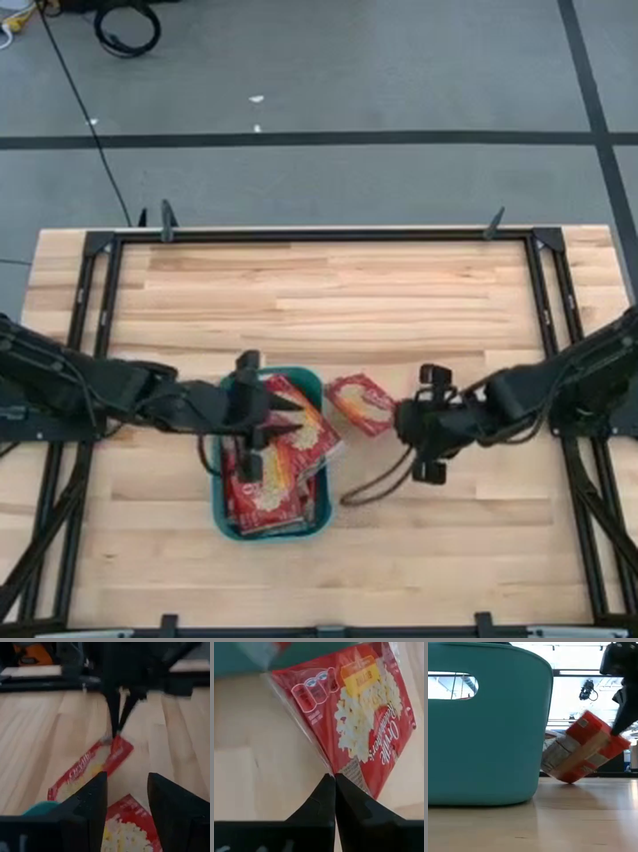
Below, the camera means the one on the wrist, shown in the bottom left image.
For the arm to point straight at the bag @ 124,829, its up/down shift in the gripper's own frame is 0.090 m down.
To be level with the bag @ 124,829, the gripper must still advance 0.060 m.
